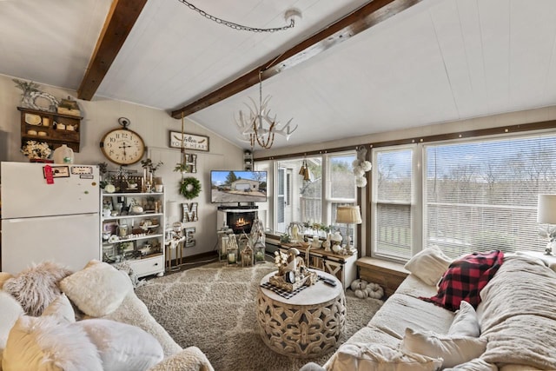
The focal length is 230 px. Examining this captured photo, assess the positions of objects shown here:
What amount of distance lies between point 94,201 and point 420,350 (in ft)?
11.7

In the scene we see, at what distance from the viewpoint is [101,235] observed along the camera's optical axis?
298 cm

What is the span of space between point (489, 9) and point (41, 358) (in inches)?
117

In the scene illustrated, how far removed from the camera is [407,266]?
2.64 meters

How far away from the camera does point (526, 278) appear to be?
57.6 inches

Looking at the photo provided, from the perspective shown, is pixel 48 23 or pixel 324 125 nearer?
pixel 48 23

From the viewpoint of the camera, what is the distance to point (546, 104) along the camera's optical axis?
226 centimetres

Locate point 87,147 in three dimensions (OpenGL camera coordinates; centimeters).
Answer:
(-285, 57, -342)

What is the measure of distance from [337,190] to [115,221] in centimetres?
361

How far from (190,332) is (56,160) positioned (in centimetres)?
267

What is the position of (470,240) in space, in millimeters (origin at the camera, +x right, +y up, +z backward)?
(2326, -662, -2766)

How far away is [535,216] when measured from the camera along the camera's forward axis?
7.89ft

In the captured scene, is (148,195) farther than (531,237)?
Yes

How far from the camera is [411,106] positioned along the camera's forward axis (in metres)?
2.68

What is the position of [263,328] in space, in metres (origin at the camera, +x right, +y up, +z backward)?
(-0.13, -1.30, -2.08)

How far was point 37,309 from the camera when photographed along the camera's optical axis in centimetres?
146

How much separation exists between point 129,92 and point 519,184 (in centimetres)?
505

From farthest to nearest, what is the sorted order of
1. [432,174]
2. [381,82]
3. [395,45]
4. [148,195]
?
[148,195]
[432,174]
[381,82]
[395,45]

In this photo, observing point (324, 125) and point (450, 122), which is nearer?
point (450, 122)

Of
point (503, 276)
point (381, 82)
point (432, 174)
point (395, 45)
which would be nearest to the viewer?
point (503, 276)

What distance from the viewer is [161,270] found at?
3.70m

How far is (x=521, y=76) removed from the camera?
200 centimetres

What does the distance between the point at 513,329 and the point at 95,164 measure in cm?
465
